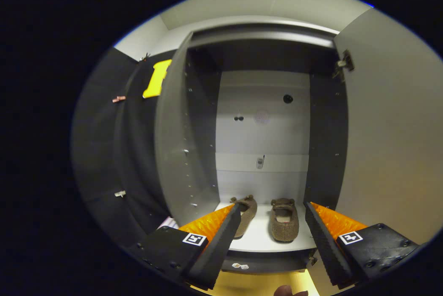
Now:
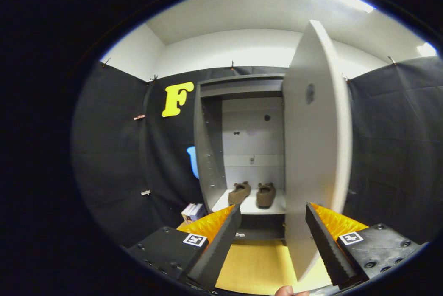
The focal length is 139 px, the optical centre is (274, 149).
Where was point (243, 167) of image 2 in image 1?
[247, 172]
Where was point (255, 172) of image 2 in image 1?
[264, 181]
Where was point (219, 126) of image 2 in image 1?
[213, 106]
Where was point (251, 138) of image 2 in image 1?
[261, 127]
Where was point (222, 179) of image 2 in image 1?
[212, 189]
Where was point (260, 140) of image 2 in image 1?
[276, 132]
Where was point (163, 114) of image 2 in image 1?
[145, 94]
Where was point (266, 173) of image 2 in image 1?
[280, 183]
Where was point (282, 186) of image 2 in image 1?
[301, 201]
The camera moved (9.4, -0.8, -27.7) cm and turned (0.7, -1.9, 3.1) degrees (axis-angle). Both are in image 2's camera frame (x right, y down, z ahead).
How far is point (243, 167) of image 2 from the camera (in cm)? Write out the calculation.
Match in image 1: (247, 172)
Lens distortion: too large to triangulate
Depth by eye ≈ 77.0 cm
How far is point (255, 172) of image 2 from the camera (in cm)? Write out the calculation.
Match in image 1: (264, 181)
Lens distortion: too large to triangulate
Depth by eye ≈ 77.8 cm
